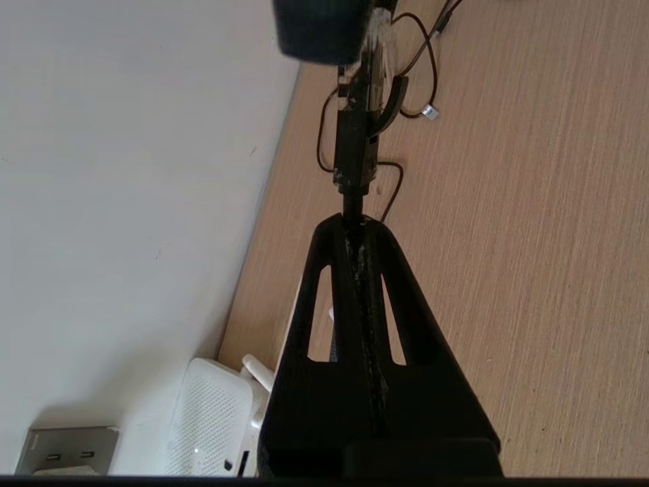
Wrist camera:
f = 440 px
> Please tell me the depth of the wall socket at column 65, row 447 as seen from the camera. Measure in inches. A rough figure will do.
16 in
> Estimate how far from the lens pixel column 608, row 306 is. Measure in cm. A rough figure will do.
31 cm
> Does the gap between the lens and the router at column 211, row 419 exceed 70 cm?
no
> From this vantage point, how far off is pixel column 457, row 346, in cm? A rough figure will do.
36 cm
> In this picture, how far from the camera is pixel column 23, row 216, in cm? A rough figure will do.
38 cm
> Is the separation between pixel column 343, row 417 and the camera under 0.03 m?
no
